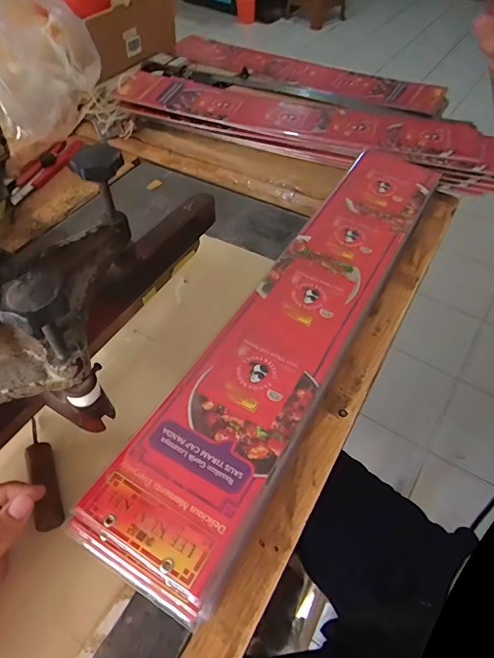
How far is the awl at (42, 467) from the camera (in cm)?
35.1
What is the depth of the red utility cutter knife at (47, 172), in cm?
62.5
